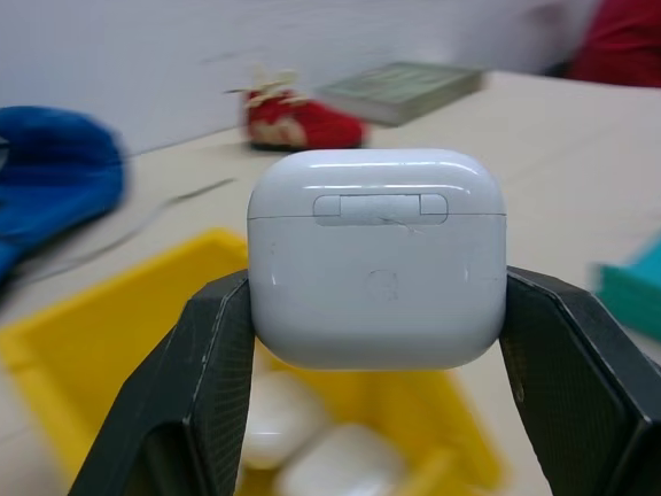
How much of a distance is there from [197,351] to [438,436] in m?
0.138

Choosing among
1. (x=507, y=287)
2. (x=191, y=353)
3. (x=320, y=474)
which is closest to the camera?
(x=191, y=353)

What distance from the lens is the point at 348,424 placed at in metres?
0.214

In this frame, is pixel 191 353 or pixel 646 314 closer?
pixel 191 353

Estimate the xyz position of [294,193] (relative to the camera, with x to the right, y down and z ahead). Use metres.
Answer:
(-0.007, -0.011, 0.089)

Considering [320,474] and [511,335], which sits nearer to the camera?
[511,335]

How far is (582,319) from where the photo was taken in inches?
2.74

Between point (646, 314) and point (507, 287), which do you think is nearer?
point (507, 287)

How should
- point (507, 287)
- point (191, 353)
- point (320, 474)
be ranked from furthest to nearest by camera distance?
1. point (320, 474)
2. point (507, 287)
3. point (191, 353)

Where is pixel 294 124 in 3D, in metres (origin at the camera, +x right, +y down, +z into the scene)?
(-0.048, -0.161, 0.587)

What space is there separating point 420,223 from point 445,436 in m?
0.118

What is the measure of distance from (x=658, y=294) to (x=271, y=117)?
1.574ft

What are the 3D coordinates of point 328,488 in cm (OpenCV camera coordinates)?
(-0.1, 10.2, 18.9)

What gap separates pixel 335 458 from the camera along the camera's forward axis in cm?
20.2

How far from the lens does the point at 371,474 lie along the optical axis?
19.0 centimetres

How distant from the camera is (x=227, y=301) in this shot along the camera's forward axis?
8.3 cm

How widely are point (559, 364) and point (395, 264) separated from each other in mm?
32

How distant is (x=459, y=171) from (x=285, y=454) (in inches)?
6.64

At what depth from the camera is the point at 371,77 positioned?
85.9 cm

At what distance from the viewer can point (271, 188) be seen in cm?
9.0

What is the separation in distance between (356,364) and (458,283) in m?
0.026

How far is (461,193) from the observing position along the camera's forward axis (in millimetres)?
88

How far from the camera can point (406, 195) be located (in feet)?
0.289
